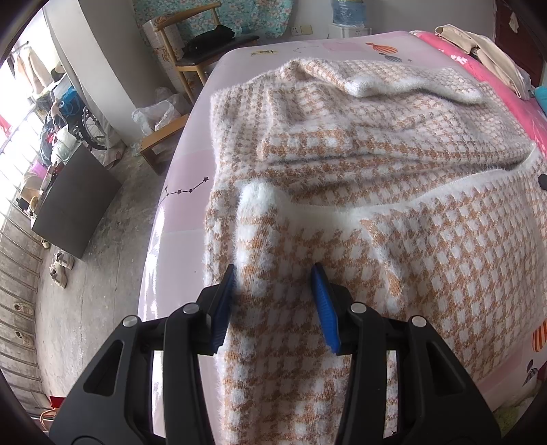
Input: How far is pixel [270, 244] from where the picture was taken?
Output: approx. 11.2 cm
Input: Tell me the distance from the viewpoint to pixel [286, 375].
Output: approx. 9.4 cm
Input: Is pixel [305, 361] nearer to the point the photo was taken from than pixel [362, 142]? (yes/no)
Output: yes
